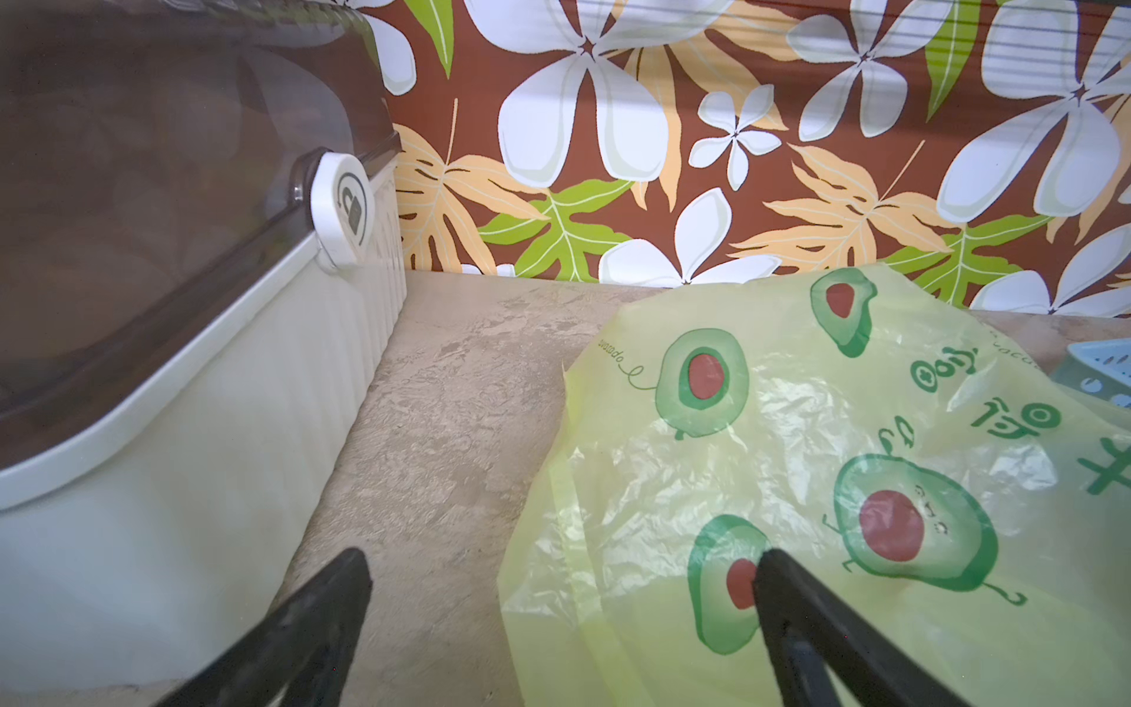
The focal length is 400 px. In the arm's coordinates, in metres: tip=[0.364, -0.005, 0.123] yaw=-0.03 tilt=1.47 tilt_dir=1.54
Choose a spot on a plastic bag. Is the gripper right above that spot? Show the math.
Plastic bag: at (814, 416)
Where the gripper would land: below the picture
Gap right in the picture: about 0.117 m
Gap up in the picture: about 0.086 m
Picture right, in the arm's axes = (cos(yaw), sin(yaw)) = (cos(-0.03), sin(-0.03)) = (1.000, -0.030)
Picture up, in the arm's axes = (-sin(yaw), cos(yaw)) = (0.030, 1.000)
Move = gap right * picture right + gap up * picture up = 0.117 * (1.000, -0.030) + 0.086 * (0.030, 1.000) = (0.120, 0.082) m
Goal = tip + move = (0.364, -0.005) + (0.120, 0.082) = (0.484, 0.077) m
Length of the move = sqrt(0.120^2 + 0.082^2) = 0.145 m
Lined up (within 0.02 m)? 0.145 >= 0.02, so no
